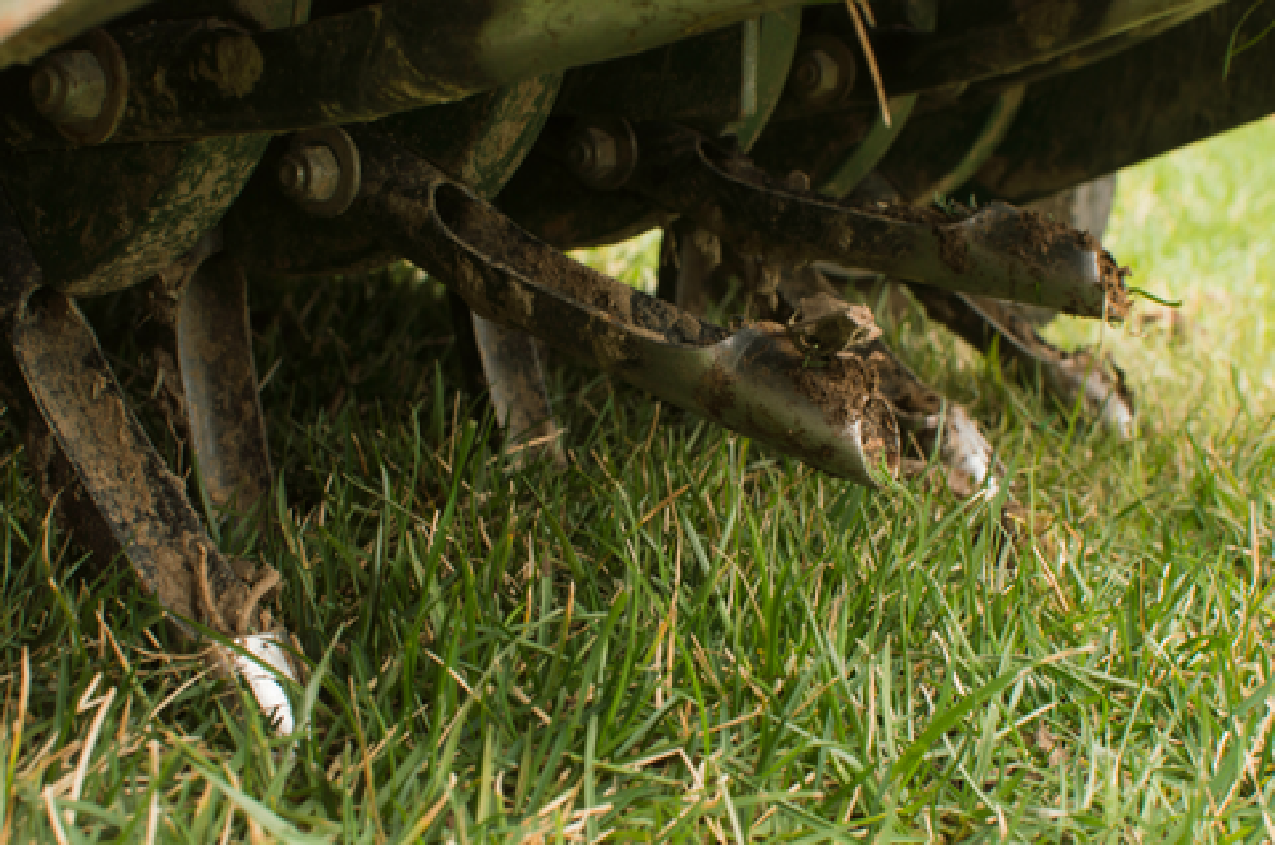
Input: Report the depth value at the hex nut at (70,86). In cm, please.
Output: 45 centimeters
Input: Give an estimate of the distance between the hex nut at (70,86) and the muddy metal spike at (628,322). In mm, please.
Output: 159 millimeters
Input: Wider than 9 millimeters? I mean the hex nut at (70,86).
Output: yep
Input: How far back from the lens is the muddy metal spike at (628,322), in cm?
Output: 47 centimeters
